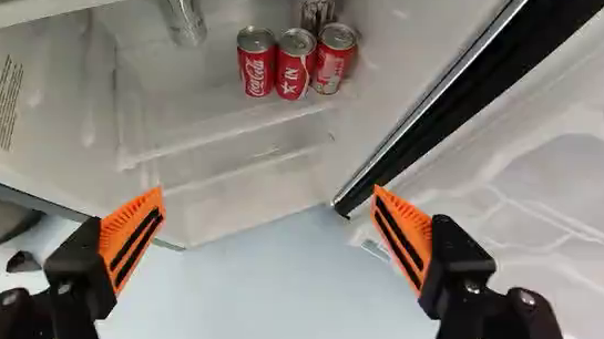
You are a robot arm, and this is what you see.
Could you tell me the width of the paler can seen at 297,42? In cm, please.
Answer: 5.1 cm
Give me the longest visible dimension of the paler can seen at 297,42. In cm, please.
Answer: 10.2 cm
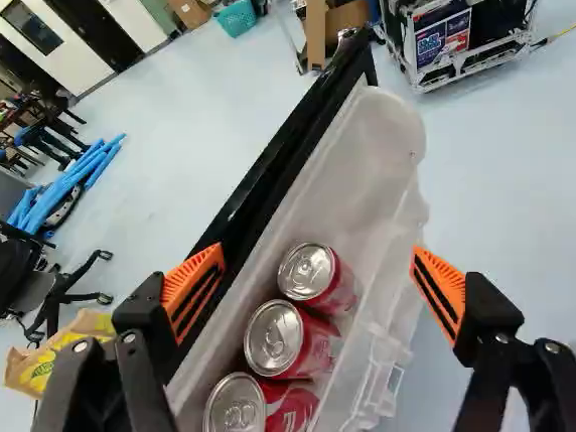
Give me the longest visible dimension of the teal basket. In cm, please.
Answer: 49.7 cm
